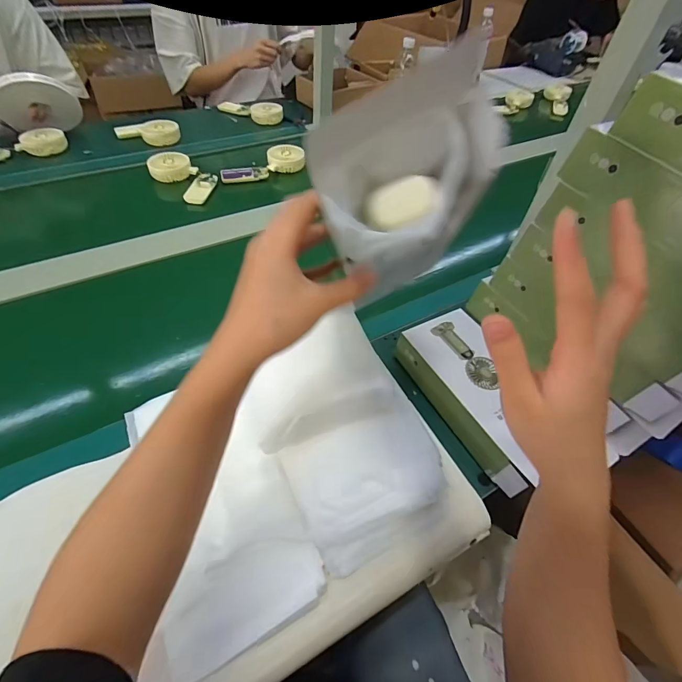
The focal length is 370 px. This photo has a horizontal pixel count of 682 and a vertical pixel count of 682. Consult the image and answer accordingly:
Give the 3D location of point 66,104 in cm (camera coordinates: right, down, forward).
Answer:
(-65.5, -56.4, 88.1)

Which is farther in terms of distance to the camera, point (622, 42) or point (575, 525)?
point (622, 42)

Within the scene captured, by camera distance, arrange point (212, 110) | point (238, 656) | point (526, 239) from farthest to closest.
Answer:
point (212, 110) → point (526, 239) → point (238, 656)

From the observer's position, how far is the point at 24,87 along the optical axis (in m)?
0.814

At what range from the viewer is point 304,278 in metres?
0.247

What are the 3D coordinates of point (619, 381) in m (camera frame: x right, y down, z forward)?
(0.319, 0.046, 0.422)

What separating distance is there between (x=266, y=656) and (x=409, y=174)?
0.405m

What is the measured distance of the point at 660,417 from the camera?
367 millimetres

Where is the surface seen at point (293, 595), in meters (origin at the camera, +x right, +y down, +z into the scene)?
(-0.044, 0.231, 0.336)

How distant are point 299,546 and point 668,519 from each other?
28.62 inches

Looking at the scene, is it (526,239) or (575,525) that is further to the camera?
(526,239)

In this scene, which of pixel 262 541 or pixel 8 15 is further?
pixel 8 15

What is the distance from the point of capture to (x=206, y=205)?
30.96 inches

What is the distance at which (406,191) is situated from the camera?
0.234 metres

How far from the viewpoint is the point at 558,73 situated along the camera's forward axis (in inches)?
57.52

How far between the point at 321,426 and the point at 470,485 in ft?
0.625

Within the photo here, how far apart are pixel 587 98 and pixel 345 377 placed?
0.470 m

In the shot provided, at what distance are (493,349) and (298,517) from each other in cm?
25.5

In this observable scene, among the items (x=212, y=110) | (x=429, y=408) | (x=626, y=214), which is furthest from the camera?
(x=212, y=110)

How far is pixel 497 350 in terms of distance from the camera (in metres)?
0.212

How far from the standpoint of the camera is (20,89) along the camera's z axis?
0.814 meters

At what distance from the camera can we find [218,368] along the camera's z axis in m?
0.234

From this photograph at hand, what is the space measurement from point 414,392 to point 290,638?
29.6 centimetres
